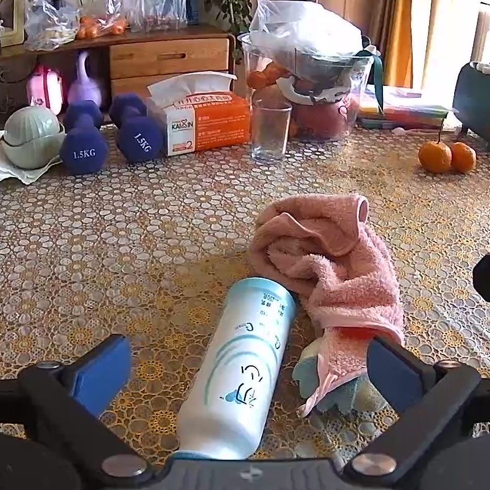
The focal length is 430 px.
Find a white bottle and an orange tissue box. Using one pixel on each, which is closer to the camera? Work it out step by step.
White bottle: pixel (237, 371), depth ≈ 23.7 cm
Orange tissue box: pixel (206, 118), depth ≈ 57.6 cm
Compare the depths: 23.7 < 57.6
Closer to the camera: white bottle
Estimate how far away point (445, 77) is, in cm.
168.6
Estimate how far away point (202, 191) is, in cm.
51.0
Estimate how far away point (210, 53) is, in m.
1.665
